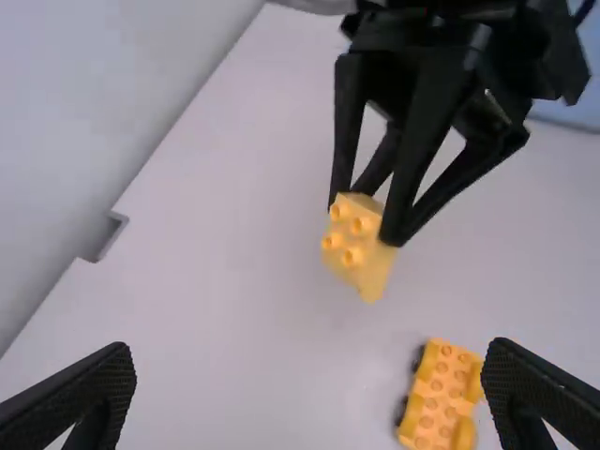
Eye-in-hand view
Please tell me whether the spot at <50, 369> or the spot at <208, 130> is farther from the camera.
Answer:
The spot at <208, 130>.
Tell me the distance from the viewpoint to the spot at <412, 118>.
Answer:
Approximately 144 mm.
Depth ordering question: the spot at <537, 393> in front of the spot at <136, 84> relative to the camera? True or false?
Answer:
True.
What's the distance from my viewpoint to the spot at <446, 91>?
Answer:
Approximately 131 mm.
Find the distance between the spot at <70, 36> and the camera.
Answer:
Approximately 359 mm.
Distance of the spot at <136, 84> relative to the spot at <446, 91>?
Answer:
Approximately 435 mm.
